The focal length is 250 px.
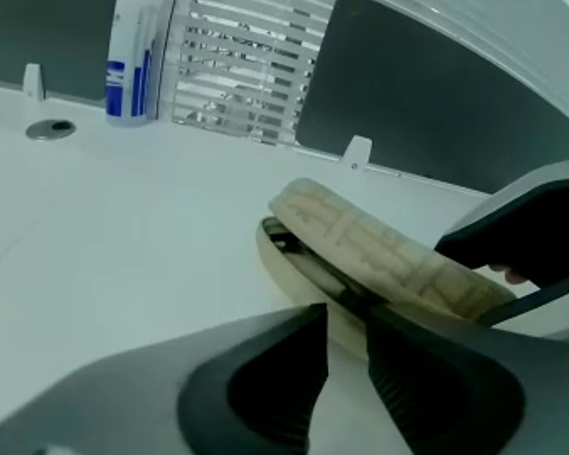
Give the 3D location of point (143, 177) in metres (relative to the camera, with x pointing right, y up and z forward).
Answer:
(-0.152, 0.048, 0.266)

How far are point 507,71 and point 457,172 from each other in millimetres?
215

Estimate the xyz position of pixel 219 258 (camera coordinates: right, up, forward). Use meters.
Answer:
(-0.052, -0.025, 0.211)

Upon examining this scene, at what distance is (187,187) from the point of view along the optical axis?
0.272m

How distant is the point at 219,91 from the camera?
1.211 ft

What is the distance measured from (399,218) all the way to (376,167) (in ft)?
0.416

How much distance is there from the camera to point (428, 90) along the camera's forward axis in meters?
0.312

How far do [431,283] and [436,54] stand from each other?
370 millimetres

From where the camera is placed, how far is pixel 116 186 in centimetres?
24.3

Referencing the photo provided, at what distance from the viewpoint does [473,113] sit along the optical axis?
0.328m

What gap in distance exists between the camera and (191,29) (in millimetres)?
313

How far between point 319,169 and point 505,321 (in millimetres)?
335

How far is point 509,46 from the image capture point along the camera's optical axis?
27.8 centimetres

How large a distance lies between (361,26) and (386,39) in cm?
4.2

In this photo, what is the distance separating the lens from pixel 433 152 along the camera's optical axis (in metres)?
0.379

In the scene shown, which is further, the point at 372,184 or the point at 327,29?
the point at 372,184

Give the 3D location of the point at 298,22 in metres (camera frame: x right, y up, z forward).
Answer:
(0.006, 0.302, 0.308)

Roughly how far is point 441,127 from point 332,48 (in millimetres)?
228

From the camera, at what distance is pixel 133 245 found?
19.6 cm

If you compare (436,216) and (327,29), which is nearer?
(327,29)
